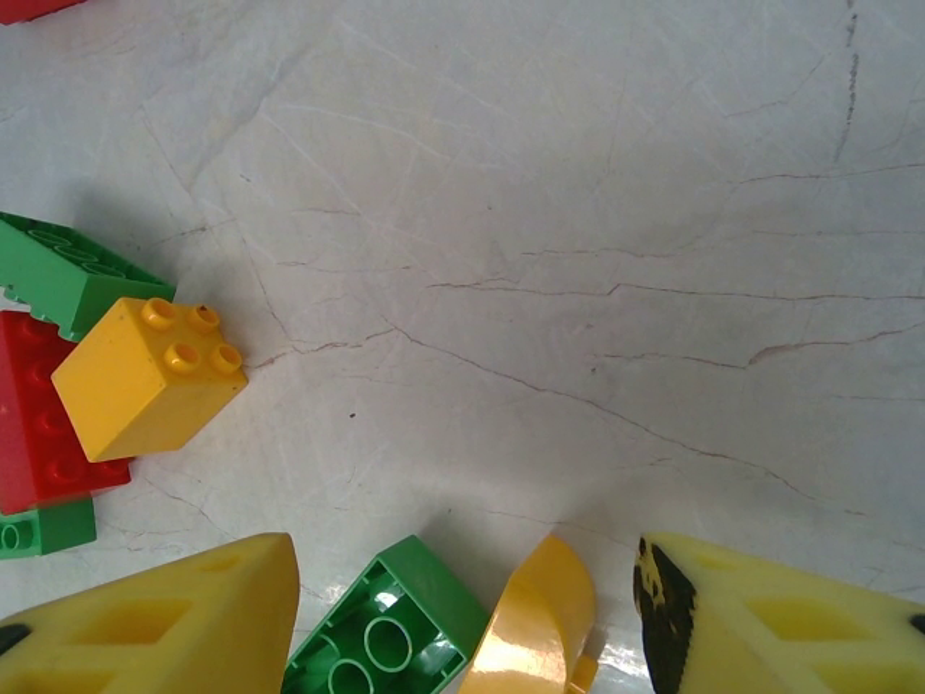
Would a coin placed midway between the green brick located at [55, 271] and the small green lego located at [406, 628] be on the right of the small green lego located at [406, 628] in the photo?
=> no
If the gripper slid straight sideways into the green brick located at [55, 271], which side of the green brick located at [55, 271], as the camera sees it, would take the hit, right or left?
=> right
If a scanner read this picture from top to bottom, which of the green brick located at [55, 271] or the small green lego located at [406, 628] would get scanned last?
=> the small green lego
